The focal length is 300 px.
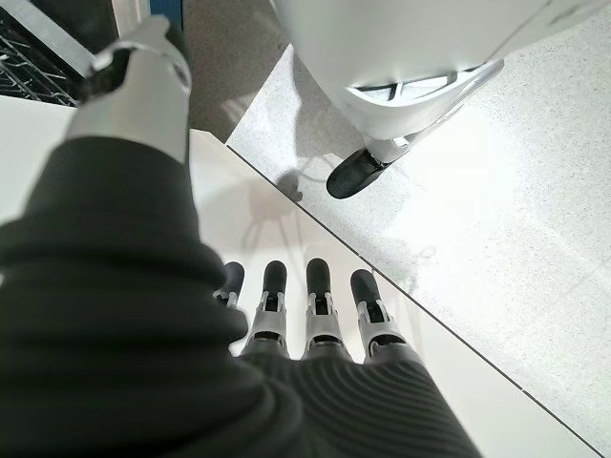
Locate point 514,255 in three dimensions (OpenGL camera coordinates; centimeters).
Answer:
(42.0, -8.1, -56.4)

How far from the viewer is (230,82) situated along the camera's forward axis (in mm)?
638

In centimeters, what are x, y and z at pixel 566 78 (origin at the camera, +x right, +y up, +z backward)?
(45.8, 21.7, -50.1)

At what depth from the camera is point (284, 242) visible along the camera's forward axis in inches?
15.22

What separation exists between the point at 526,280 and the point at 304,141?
1.617 feet

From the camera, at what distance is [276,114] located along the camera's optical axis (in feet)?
2.056

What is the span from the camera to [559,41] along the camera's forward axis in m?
0.494

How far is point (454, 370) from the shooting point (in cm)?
41.9

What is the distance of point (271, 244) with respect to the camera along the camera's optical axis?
360 millimetres

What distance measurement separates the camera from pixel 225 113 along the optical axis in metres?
0.653

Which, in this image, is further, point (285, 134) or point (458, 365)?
point (285, 134)

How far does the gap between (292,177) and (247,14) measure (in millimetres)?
334

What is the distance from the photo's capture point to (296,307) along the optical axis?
11.21 inches

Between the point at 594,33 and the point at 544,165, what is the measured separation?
21.3cm

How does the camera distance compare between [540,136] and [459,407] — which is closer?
[459,407]

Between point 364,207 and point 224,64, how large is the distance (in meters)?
0.419

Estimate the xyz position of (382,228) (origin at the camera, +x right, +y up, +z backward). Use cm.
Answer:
(19.8, -3.5, -61.5)

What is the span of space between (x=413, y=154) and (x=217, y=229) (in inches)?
17.12

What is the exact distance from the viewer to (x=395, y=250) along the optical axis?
0.616 metres

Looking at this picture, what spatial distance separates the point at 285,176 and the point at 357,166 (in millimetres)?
160

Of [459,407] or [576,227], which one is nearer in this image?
[459,407]
